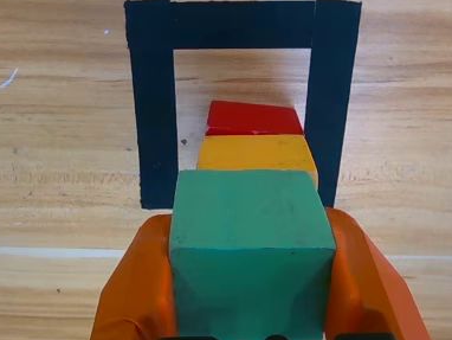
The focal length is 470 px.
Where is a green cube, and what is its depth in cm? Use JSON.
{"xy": [253, 245], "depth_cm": 11.5}
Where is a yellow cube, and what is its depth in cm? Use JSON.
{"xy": [224, 152], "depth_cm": 16.6}
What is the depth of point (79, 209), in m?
0.251
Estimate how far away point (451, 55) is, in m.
0.207
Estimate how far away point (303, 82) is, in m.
0.216
